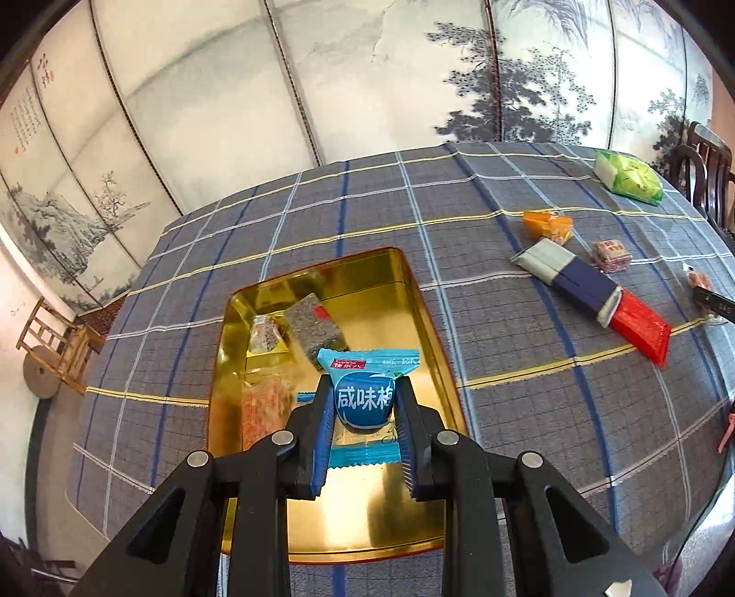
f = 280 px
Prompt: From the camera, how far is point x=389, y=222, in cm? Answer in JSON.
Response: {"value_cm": 35.1}

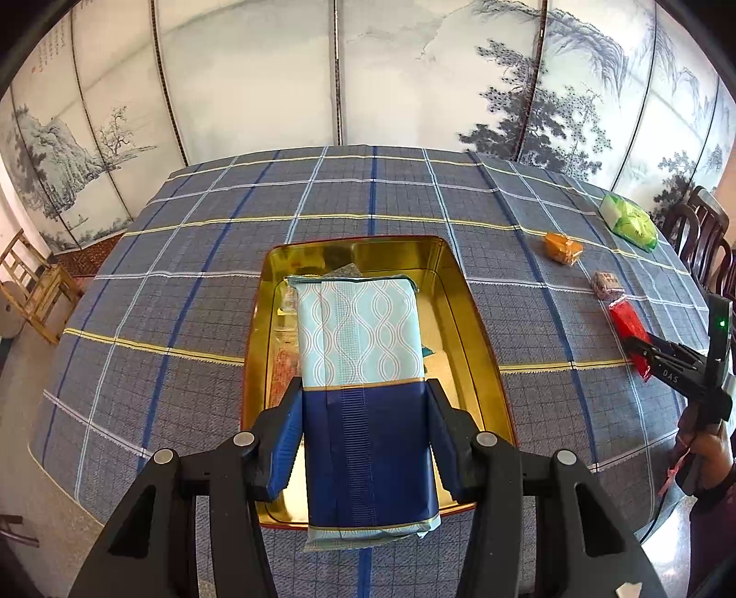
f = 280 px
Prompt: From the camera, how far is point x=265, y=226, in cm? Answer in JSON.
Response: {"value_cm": 34.9}

